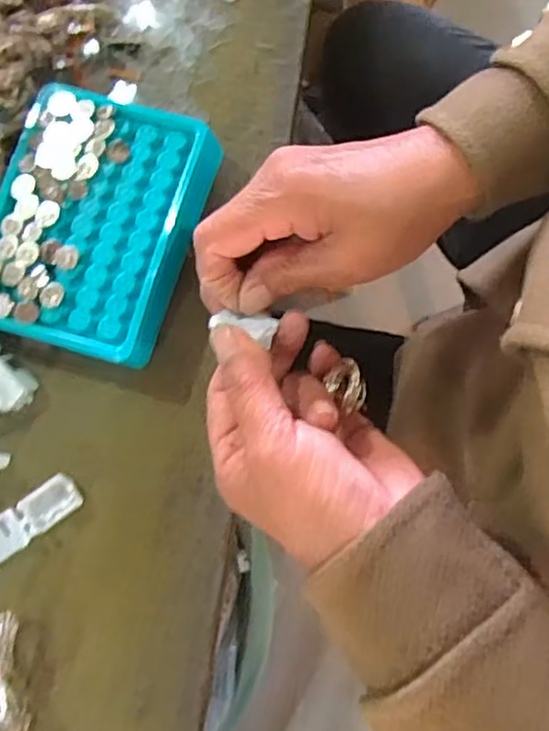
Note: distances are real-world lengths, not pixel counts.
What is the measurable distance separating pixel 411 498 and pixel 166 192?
193mm

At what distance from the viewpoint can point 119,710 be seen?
351 millimetres

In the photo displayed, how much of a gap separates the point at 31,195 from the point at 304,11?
0.621ft

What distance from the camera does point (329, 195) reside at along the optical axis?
0.267 meters

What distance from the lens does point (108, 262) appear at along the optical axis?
341mm

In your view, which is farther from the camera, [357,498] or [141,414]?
[141,414]

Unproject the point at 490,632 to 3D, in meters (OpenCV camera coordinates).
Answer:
(0.079, 0.094, 0.256)

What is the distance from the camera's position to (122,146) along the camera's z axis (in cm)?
34.1

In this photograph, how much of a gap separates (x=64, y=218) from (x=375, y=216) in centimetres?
16.5

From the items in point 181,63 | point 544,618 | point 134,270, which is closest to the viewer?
point 544,618

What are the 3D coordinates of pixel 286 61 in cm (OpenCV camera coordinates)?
(0.6, -18.0, 36.9)

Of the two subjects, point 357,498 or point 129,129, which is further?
point 129,129

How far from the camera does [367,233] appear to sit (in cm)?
27.3

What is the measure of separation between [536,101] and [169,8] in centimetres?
23.1

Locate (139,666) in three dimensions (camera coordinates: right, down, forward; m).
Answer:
(-0.062, 0.138, 0.351)

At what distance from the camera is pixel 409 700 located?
25.5 cm

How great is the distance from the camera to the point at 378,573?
0.854ft

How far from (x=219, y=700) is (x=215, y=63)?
0.741 meters

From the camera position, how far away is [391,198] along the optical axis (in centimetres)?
27.0

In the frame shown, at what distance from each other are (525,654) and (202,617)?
15.9cm

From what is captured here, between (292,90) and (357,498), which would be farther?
(292,90)

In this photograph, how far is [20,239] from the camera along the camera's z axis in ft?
1.112

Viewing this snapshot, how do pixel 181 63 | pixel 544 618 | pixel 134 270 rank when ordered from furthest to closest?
pixel 181 63
pixel 134 270
pixel 544 618
